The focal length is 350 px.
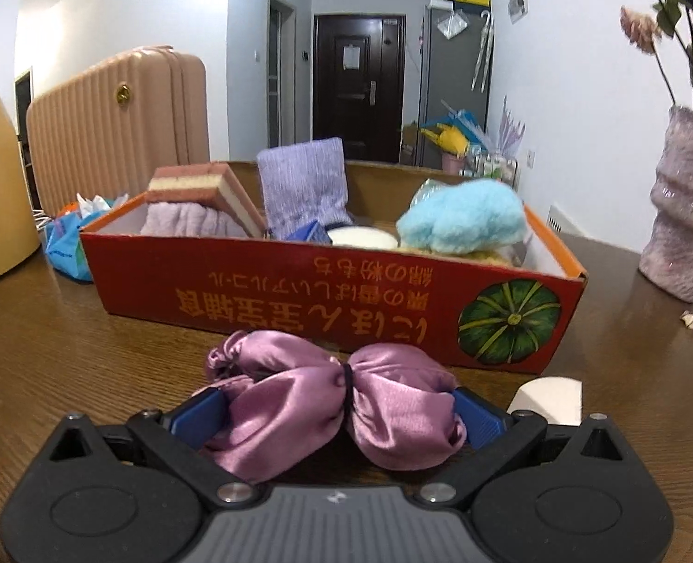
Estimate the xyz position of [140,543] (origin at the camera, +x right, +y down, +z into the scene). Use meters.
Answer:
(-0.031, 0.039, 0.034)

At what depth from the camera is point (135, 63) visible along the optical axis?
0.292m

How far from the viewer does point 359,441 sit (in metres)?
0.108

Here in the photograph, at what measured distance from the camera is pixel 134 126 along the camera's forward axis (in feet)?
1.090

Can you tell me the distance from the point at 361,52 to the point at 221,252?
4.583 m

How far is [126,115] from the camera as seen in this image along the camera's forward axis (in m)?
0.325

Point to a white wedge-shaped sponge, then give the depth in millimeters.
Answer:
(548, 400), 144 millimeters

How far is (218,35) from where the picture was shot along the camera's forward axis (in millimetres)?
1987

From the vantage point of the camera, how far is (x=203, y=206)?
8.98 inches

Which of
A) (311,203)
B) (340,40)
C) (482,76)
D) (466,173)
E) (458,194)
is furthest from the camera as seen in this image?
(340,40)

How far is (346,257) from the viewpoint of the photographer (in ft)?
0.549

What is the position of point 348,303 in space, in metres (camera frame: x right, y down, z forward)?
(0.001, 0.012, 0.181)

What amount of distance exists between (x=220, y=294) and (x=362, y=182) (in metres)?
0.228

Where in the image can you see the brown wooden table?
(36, 346)

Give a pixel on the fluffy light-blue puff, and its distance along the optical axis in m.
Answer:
(463, 216), 0.181 m

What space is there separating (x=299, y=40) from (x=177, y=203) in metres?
4.243

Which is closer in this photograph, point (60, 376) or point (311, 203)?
point (60, 376)

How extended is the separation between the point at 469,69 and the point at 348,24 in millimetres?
2252

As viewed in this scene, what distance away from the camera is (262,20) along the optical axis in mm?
2450

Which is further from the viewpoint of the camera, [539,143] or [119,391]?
[539,143]

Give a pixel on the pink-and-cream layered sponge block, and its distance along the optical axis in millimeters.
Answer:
[208, 191], 225 millimeters
